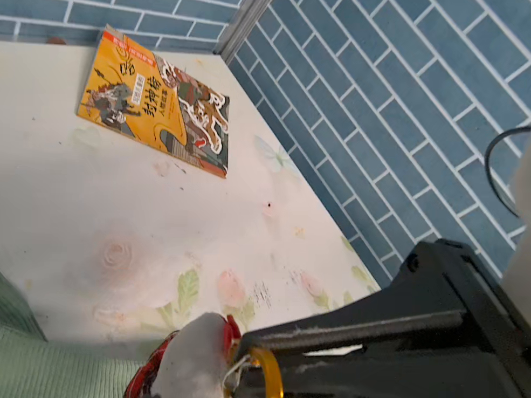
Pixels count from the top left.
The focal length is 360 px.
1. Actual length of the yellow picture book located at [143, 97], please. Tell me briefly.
around 9 inches
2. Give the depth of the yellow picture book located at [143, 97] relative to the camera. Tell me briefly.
21 inches.
